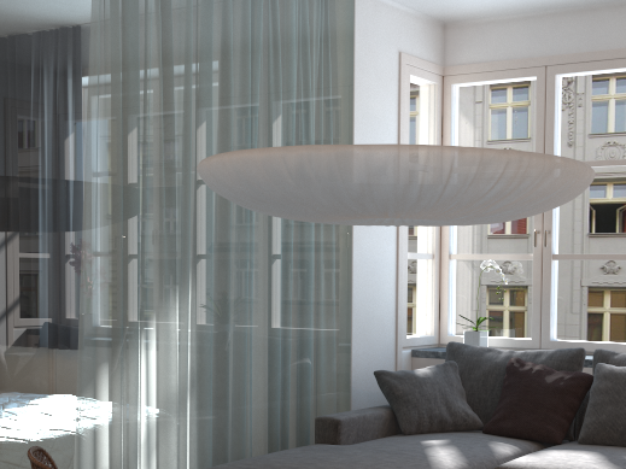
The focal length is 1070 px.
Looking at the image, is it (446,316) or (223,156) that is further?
(446,316)

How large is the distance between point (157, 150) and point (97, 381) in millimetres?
1020

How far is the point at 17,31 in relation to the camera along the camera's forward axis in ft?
13.5

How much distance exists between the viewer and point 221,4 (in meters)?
5.03

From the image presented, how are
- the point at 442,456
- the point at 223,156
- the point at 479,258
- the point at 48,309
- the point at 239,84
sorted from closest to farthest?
1. the point at 223,156
2. the point at 48,309
3. the point at 442,456
4. the point at 239,84
5. the point at 479,258

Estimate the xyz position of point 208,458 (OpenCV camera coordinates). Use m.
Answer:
(-0.48, 1.03, 4.88)

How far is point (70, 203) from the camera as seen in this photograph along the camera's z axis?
4.30 m

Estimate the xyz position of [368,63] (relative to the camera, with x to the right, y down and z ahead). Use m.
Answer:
(0.31, -0.93, 5.98)

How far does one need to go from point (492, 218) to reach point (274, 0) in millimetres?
2020

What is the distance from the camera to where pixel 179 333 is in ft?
15.6

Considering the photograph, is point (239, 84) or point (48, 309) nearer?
point (48, 309)

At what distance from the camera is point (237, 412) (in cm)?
505

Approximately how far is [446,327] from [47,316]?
2985 mm

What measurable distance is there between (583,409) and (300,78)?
7.28 ft

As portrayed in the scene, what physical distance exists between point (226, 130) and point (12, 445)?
1.76 metres

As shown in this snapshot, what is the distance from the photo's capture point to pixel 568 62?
20.1ft

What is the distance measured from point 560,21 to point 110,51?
9.33 feet

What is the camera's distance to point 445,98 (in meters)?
6.61

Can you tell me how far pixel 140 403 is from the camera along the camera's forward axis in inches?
179

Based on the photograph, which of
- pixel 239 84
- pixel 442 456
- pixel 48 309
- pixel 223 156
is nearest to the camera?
pixel 223 156

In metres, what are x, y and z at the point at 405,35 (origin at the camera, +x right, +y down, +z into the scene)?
(0.54, -1.14, 6.29)

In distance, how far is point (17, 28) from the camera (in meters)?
4.13

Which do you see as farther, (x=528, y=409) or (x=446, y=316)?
(x=446, y=316)
